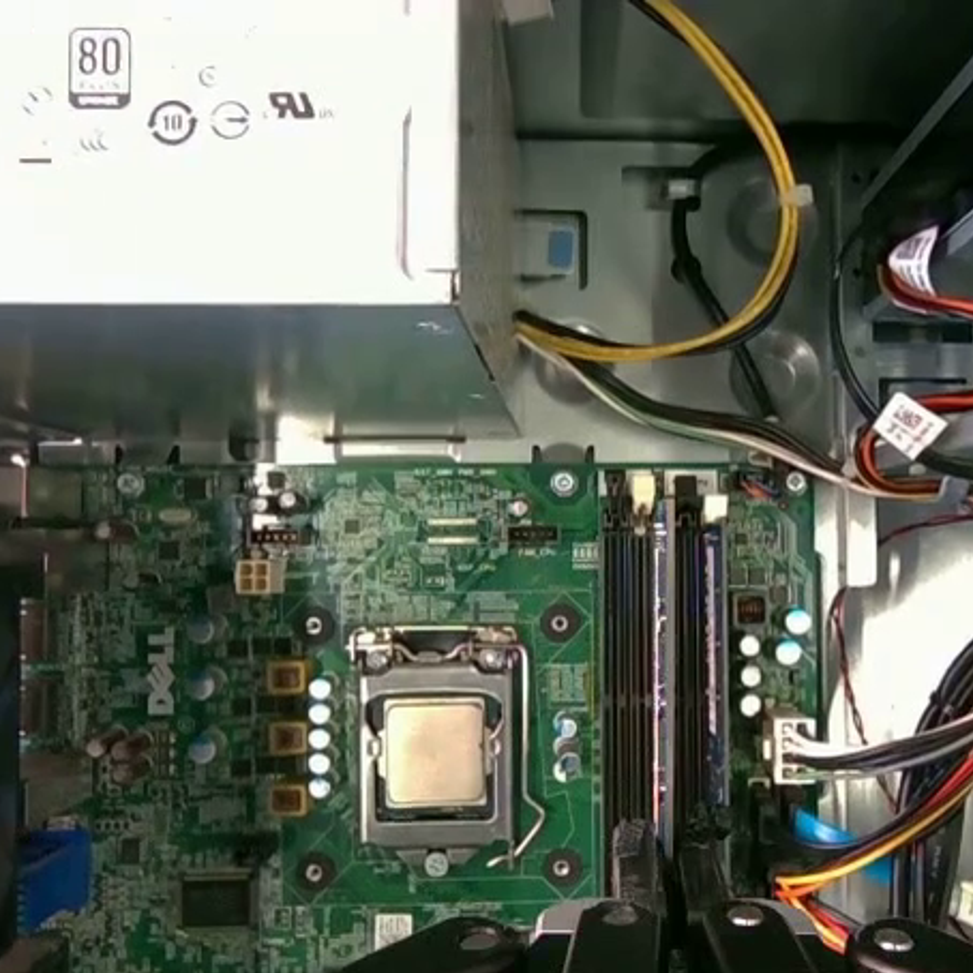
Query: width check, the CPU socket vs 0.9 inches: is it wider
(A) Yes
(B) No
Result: A
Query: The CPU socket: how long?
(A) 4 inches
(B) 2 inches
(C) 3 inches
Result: C
